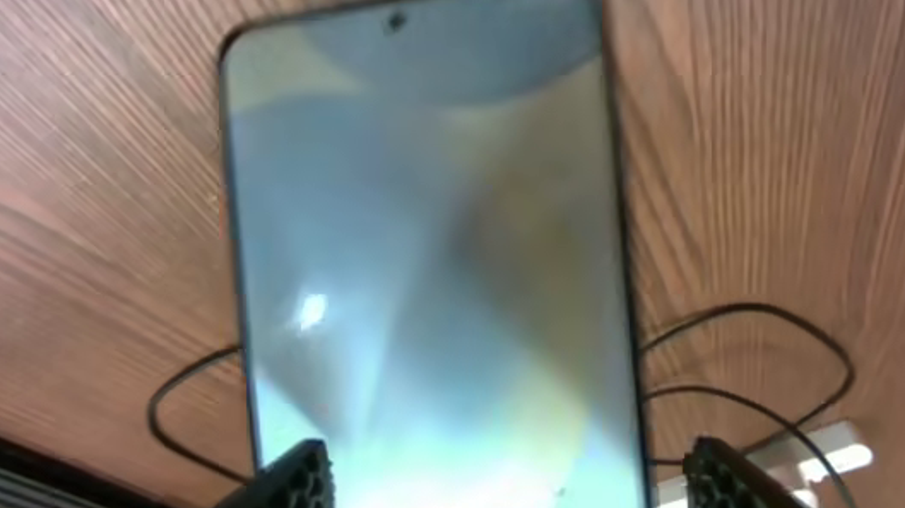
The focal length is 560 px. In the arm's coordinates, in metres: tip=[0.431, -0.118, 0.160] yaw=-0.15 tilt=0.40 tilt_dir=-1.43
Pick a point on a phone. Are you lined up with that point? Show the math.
Phone: at (426, 177)
Where the gripper would land: (482, 406)
Offset right in the picture: about -0.007 m
Offset up in the picture: about 0.028 m
Picture right, in the arm's axes = (cos(yaw), sin(yaw)) = (cos(-0.15), sin(-0.15)) = (0.989, -0.149)
Picture up, in the arm's axes = (-sin(yaw), cos(yaw)) = (0.149, 0.989)
Move = offset right * picture right + offset up * picture up = -0.007 * (0.989, -0.149) + 0.028 * (0.149, 0.989) = (-0.003, 0.029) m
Target = tip + move = (0.431, -0.118) + (-0.003, 0.029) = (0.428, -0.089) m
Length of the move = sqrt((-0.003)^2 + 0.029^2) = 0.029 m
Lined up (within 0.02 m)? 0.029 >= 0.02, so no
